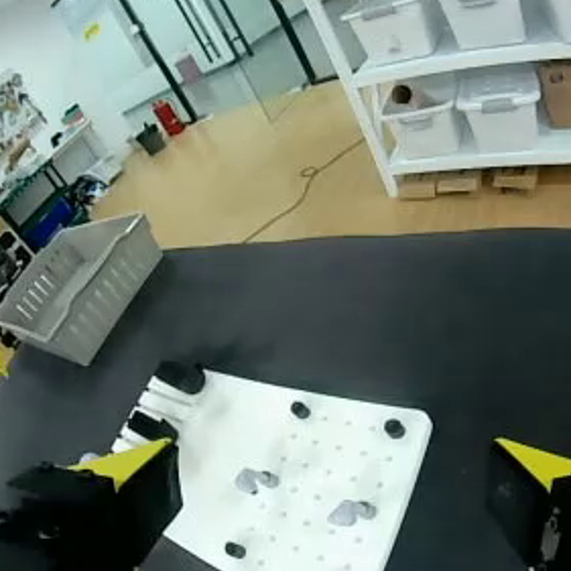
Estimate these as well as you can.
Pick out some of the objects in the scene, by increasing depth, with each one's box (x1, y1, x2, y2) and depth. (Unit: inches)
1. white storage bin: [457, 65, 541, 152], 52.5 in
2. white storage bin: [382, 81, 461, 158], 60.4 in
3. red fire extinguisher: [152, 100, 185, 136], 153.3 in

